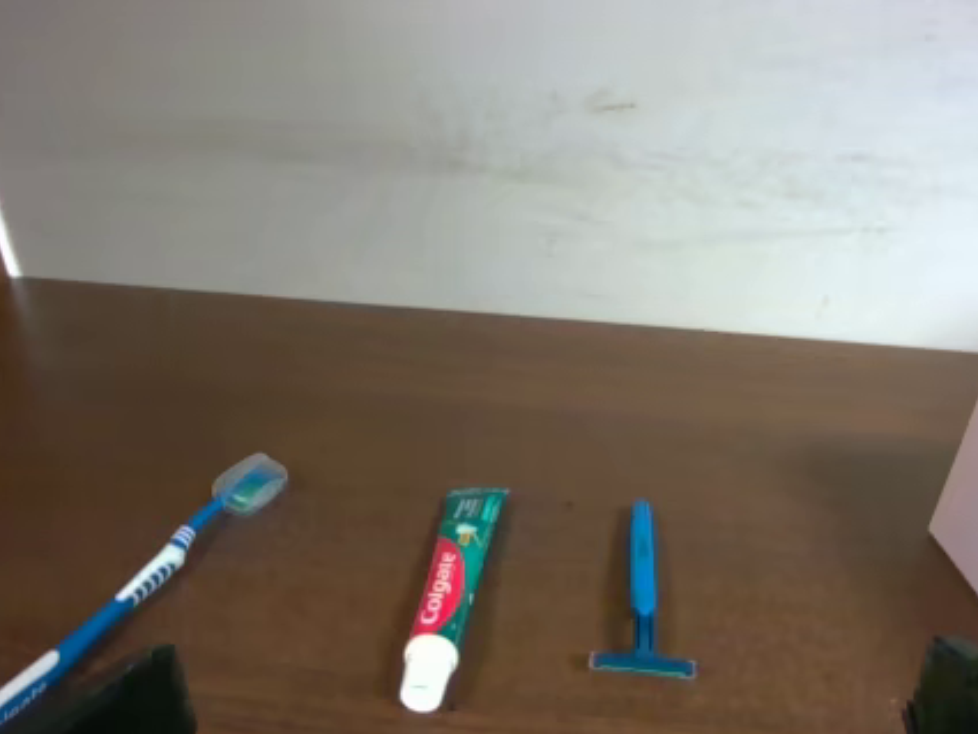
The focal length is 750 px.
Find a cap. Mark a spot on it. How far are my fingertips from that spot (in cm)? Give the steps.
Where the fingertips would meet: at (551, 680), depth ~ 9.5 cm
Cap: at (431, 656), depth ~ 28.6 cm
Forward = object depth - fingertip depth = 28.6 - 9.5 = 19.1 cm
Right of the fingertips ~ -4.8 cm
Down from the fingertips ~ 5.9 cm
Total distance = sqrt(forward**2 + right**2 + down**2) = sqrt(19.1**2 + (-4.8)**2 + 5.9**2) = 20.6 cm
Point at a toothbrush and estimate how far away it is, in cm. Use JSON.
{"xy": [251, 482], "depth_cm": 39.1}
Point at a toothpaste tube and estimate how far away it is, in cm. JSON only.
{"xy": [472, 505], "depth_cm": 38.0}
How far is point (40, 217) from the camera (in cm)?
63.0
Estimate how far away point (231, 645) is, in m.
0.311
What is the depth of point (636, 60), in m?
0.524
